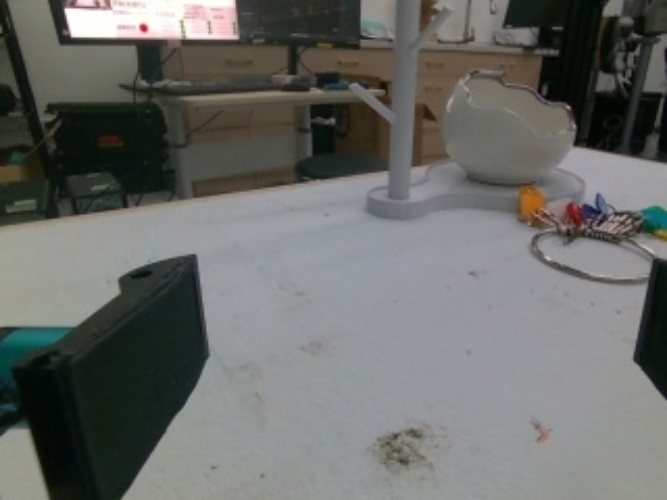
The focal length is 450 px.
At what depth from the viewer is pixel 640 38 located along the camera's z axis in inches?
111.21

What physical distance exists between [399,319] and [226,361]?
0.09m

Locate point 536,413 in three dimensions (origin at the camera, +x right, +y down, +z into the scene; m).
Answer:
(0.080, 0.064, 0.170)

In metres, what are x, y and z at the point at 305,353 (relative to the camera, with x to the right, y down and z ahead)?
(-0.013, 0.048, 0.211)

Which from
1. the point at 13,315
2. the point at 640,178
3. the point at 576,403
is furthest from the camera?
the point at 640,178

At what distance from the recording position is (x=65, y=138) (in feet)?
7.46

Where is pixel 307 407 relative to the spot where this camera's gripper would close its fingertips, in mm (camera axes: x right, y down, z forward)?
(-31, 55, 66)

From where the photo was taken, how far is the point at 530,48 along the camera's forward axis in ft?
10.59

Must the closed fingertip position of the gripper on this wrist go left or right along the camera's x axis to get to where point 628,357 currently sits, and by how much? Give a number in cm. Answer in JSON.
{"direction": "right", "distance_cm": 12.0}

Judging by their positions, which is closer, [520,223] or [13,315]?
[13,315]

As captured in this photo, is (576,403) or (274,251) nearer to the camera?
(576,403)

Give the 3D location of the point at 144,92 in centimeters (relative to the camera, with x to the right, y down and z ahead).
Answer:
(-62.5, -52.6, 155.8)

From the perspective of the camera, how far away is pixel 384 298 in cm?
25.9

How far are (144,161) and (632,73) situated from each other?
3.36 metres

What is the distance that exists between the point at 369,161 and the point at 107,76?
6.837 feet

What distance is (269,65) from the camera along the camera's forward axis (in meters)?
2.32

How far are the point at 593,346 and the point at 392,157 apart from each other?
236mm

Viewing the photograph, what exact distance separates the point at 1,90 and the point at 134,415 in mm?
2918

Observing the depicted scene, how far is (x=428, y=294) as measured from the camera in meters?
0.26

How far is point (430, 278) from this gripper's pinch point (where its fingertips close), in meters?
0.18

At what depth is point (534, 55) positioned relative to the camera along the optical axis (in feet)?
10.74

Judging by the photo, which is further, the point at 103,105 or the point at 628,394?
the point at 103,105

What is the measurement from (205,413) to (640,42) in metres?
3.79

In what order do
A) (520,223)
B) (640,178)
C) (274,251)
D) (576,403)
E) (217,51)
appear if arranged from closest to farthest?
(576,403) → (274,251) → (520,223) → (640,178) → (217,51)

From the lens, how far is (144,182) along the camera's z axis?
2384mm

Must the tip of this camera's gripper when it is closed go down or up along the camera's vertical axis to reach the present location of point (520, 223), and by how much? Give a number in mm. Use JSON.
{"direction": "up", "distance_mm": 29}

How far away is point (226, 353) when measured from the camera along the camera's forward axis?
0.696 ft
